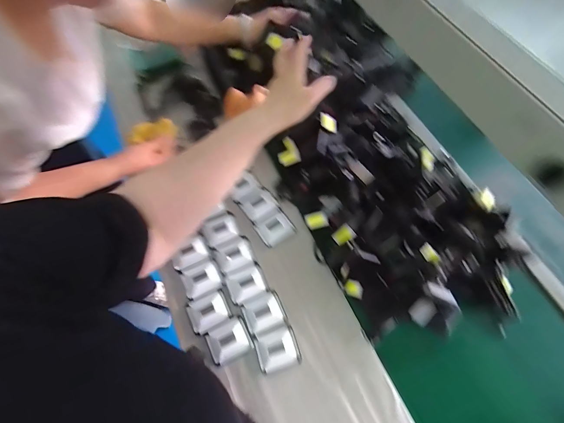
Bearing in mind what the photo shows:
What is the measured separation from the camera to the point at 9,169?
16.49 inches

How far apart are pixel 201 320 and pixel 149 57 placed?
0.735 metres

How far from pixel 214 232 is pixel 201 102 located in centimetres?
43.2

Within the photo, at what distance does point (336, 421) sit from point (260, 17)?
2.932 ft

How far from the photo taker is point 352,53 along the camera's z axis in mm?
967

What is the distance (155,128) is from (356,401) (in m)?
0.683

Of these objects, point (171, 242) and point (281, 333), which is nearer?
point (171, 242)

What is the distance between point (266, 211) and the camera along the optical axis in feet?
2.356

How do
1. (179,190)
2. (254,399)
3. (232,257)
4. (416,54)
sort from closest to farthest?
(416,54), (179,190), (254,399), (232,257)

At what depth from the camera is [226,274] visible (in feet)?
2.135

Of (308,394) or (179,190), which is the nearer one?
(179,190)

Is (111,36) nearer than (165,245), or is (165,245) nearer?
(165,245)

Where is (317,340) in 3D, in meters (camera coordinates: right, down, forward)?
(0.069, 0.254, 0.596)

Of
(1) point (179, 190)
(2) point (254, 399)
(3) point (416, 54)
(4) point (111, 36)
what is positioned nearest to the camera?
(3) point (416, 54)

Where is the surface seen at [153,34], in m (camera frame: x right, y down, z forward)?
(-0.274, -0.380, 0.649)

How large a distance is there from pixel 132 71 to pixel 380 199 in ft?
2.606

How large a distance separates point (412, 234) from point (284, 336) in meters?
0.351

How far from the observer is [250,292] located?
630mm

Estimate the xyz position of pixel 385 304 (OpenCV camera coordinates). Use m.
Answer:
(0.208, 0.189, 0.612)

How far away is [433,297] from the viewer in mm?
566

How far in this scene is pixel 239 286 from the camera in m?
0.632

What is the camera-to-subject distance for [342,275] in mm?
639

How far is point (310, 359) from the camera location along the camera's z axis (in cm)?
58.4
